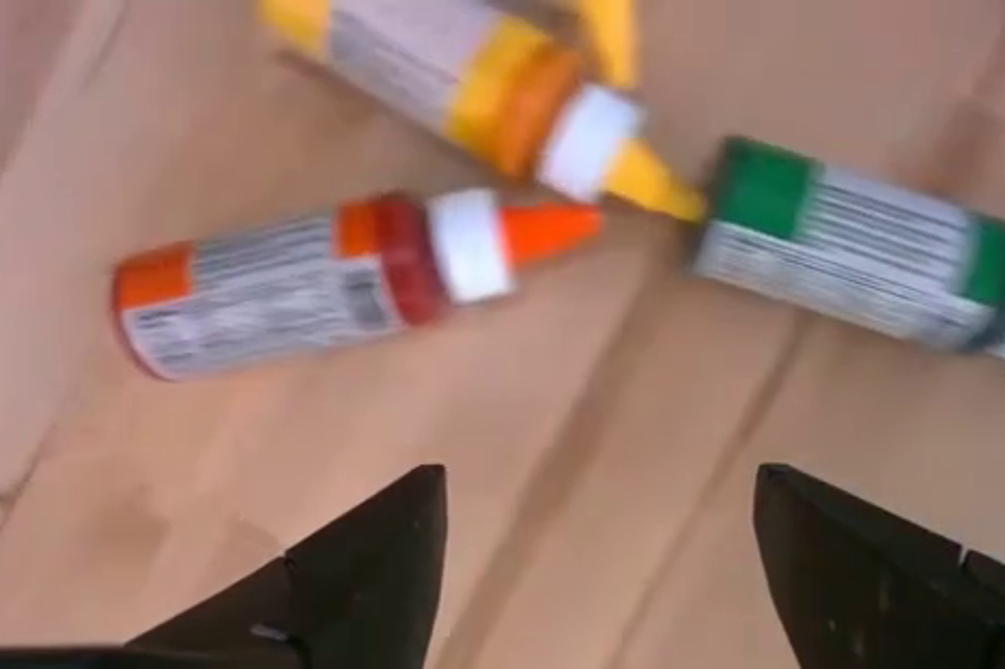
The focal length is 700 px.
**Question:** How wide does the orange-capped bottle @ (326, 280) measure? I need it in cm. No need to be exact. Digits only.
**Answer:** 3

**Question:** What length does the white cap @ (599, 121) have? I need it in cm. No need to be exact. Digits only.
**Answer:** 3

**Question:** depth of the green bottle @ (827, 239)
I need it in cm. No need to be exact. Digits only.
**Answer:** 16

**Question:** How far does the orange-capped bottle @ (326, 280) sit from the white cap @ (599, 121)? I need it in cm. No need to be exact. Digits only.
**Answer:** 7

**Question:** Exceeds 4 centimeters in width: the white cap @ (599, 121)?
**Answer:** no

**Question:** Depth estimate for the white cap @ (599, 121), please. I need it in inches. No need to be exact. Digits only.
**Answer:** 6

